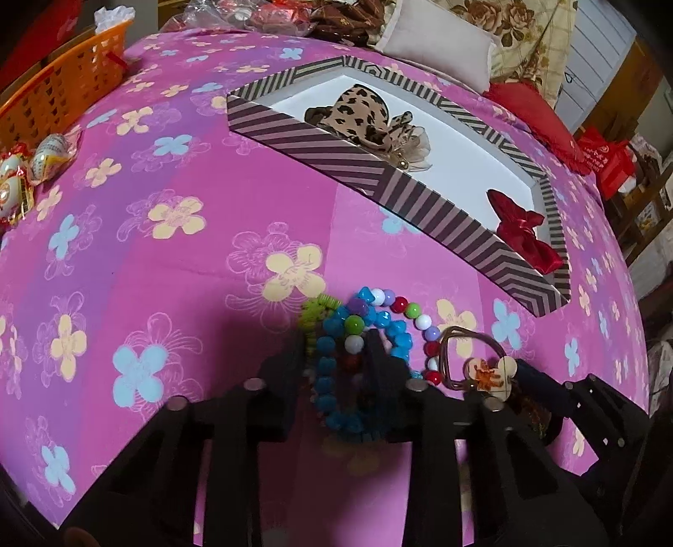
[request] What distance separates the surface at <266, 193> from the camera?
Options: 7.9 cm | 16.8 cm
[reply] 16.8 cm
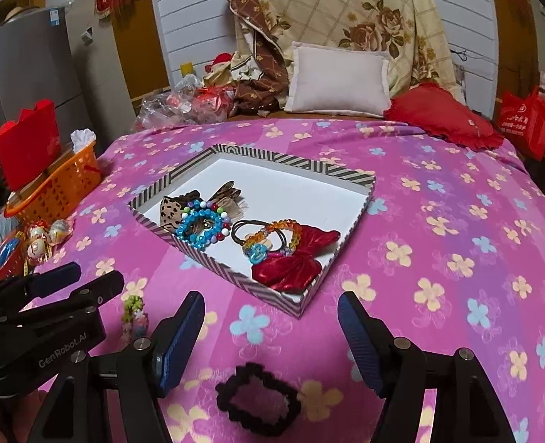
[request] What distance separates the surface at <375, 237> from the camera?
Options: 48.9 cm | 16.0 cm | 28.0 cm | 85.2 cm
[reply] 28.0 cm
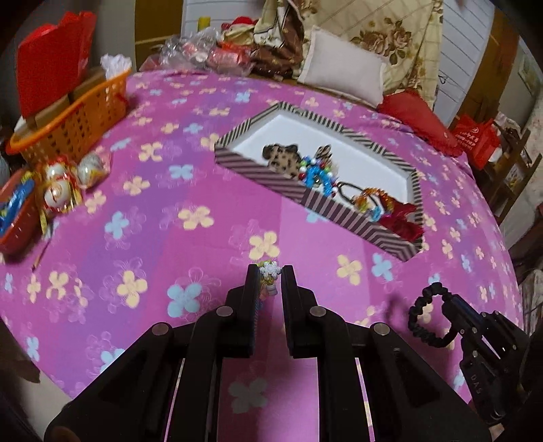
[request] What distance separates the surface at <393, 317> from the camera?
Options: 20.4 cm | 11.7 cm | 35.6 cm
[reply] 20.4 cm
